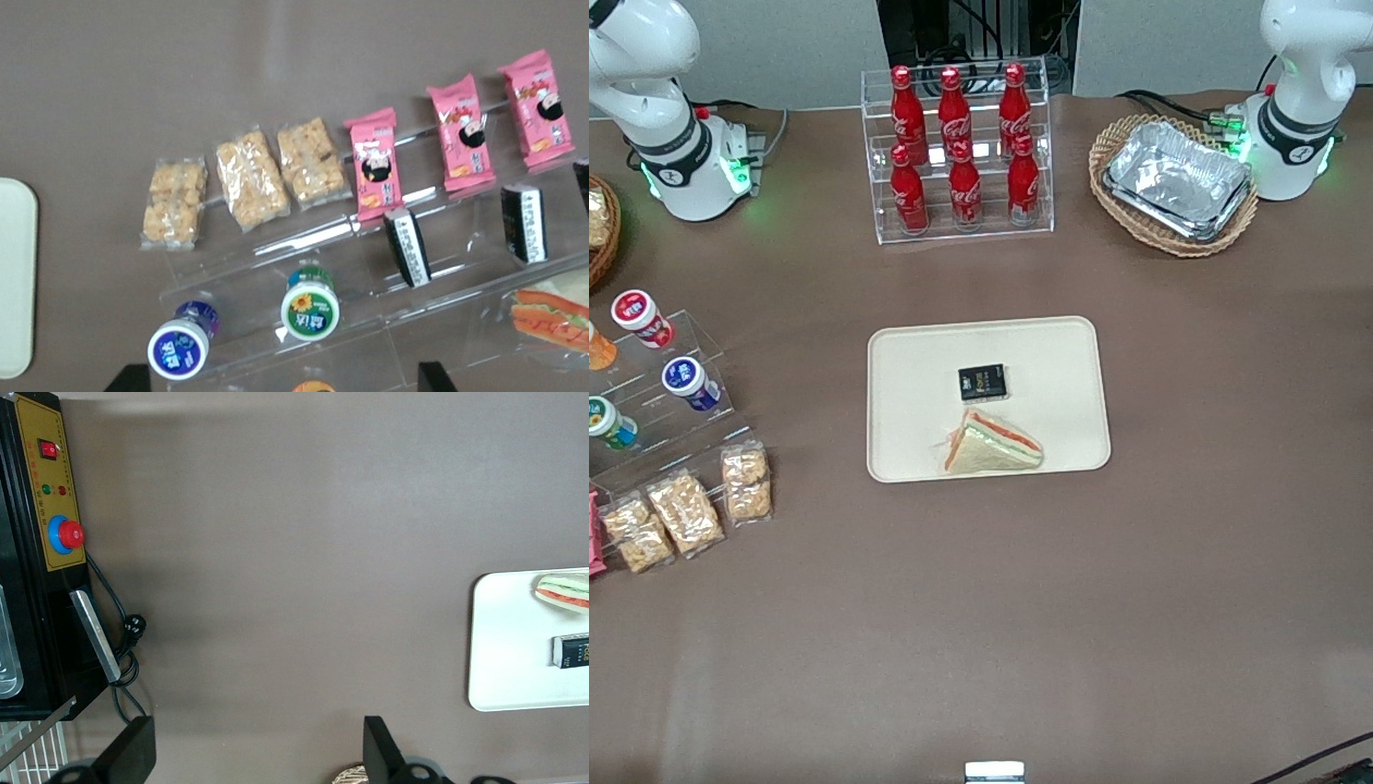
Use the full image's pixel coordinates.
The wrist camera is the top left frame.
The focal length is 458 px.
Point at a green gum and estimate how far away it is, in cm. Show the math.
Pixel: (311, 305)
Endpoints: (280, 314), (335, 295)
Span in the image = √((335 − 280)² + (314 − 295)²) = 58 px
Actual span ≈ 5.5 cm
Depth = focal length × actual span ÷ span in the image = 458 × 5.5 ÷ 58 = 43.4 cm
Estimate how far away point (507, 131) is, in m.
0.57
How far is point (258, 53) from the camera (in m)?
0.57
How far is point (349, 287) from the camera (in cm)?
59.5
